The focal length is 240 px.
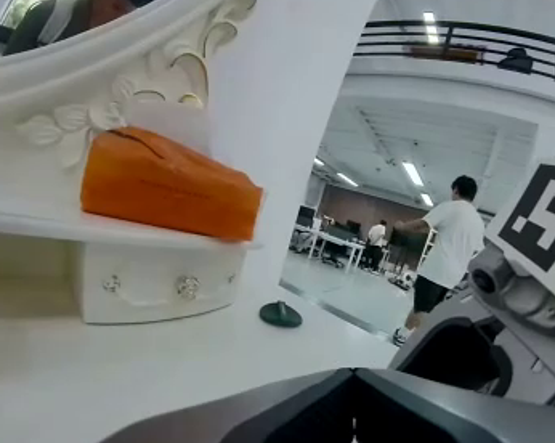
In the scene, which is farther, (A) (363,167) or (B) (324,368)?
(A) (363,167)

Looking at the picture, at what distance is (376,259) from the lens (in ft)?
14.198

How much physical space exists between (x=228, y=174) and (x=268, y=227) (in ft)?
0.990

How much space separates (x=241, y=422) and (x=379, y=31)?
3.812 m

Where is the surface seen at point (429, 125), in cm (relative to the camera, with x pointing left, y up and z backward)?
(-181.0, 128.6, -259.7)

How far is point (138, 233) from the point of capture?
7.65 inches

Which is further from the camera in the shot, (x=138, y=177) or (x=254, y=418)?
(x=138, y=177)

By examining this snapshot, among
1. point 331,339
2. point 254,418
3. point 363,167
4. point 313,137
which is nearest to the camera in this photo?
point 254,418

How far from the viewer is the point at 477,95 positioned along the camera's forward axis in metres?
1.651

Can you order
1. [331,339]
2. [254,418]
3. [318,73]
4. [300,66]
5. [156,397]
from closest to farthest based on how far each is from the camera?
[254,418], [156,397], [331,339], [300,66], [318,73]

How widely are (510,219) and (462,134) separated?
3.225m

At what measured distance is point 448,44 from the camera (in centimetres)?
199.9

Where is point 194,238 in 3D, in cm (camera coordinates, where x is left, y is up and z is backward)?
(7.5, -1.4, -22.6)

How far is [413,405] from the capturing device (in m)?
0.055

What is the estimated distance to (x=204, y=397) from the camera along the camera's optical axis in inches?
5.86

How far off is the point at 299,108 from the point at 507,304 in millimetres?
508

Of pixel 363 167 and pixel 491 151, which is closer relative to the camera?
pixel 491 151

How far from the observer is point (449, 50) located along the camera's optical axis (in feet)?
6.598

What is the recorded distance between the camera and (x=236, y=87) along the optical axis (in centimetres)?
36.6

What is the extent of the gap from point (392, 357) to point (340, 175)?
4528mm

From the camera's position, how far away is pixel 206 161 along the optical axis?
0.240 m

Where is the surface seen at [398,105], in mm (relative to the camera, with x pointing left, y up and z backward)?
(-1228, 1323, -2334)

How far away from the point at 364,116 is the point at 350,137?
59.5 cm
